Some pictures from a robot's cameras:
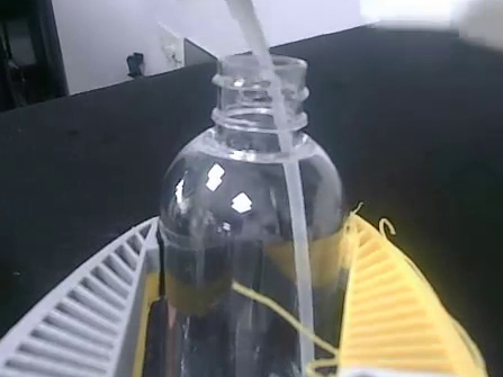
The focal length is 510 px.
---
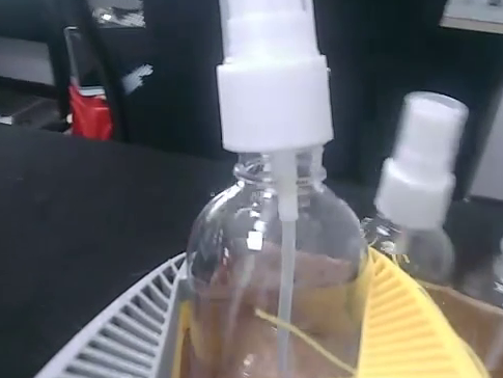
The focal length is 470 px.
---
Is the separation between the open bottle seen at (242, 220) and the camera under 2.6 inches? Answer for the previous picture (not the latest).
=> Nope
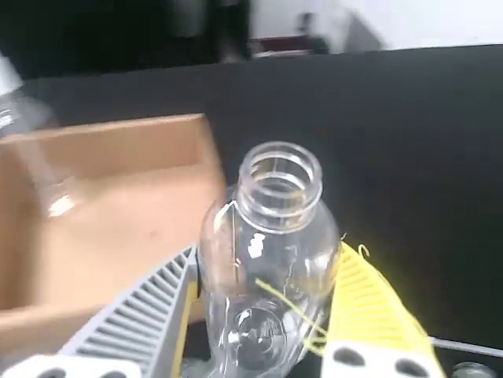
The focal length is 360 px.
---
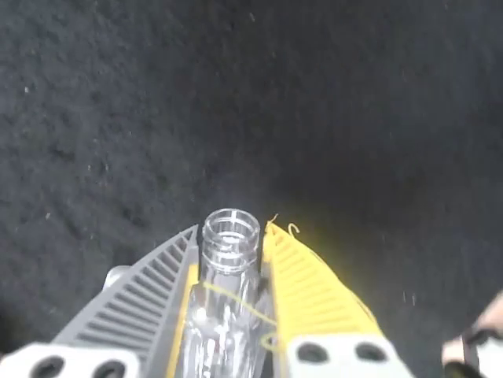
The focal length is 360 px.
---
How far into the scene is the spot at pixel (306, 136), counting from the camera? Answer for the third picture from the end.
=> 3.8 inches
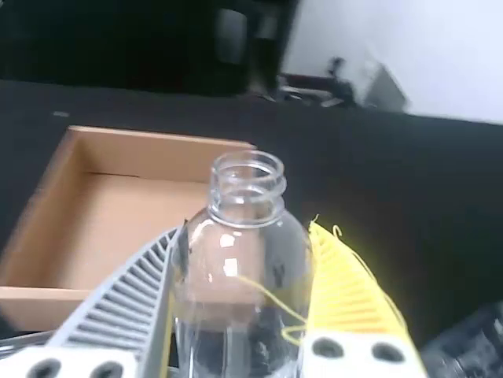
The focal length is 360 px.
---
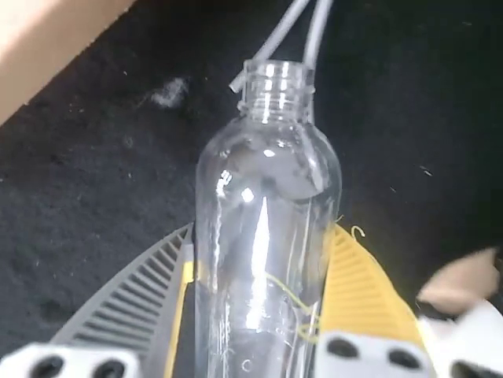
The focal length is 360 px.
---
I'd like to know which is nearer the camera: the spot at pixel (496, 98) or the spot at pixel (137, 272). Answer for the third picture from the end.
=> The spot at pixel (137, 272)
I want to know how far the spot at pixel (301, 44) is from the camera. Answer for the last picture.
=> 5.0 inches
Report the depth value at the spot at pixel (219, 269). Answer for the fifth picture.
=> 3.9 inches
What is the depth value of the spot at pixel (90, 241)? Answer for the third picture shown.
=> 10.9 inches
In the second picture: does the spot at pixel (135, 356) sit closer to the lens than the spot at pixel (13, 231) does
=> Yep
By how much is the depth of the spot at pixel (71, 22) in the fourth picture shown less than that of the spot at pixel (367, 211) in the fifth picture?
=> 9.7 inches
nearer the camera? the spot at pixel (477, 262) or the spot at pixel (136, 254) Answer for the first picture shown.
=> The spot at pixel (136, 254)
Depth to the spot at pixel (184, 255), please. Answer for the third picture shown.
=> 4.5 inches
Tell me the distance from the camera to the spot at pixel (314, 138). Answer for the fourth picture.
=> 5.9 inches
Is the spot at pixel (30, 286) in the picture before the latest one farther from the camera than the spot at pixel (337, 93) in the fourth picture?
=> Yep
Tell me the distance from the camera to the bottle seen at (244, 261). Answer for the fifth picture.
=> 3.9 inches
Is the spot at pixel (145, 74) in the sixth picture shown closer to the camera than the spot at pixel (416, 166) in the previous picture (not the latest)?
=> Yep
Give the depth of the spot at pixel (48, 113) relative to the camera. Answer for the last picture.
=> 5.5 inches
